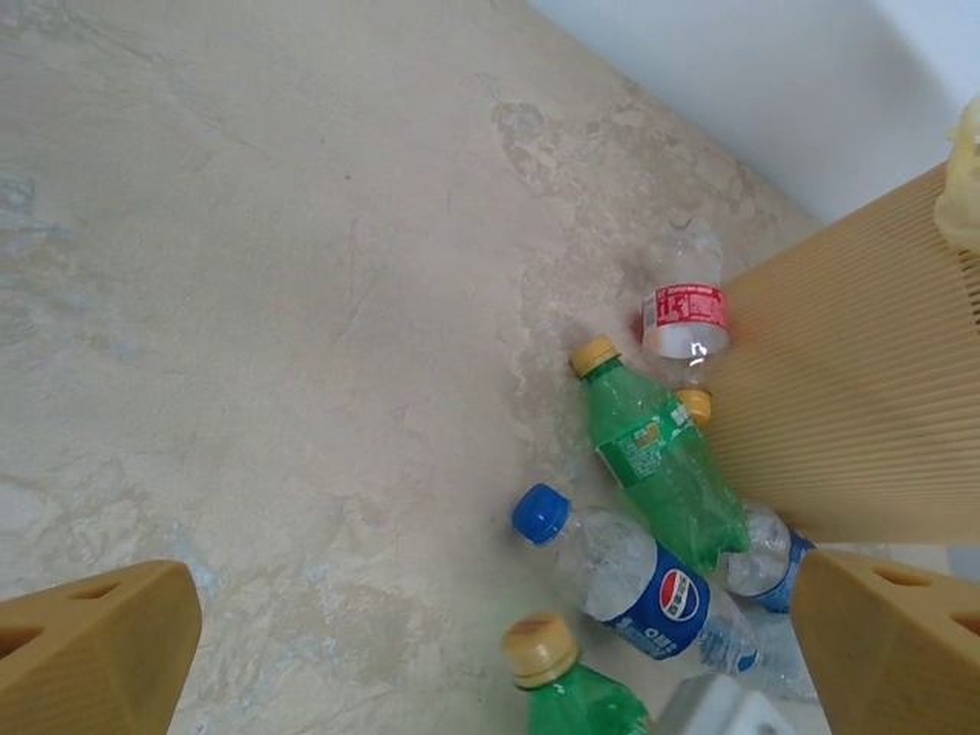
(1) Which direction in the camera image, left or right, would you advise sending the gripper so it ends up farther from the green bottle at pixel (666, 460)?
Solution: left
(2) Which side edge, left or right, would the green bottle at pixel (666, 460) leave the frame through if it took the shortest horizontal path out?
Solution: right
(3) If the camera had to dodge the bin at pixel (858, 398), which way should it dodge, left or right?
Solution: left
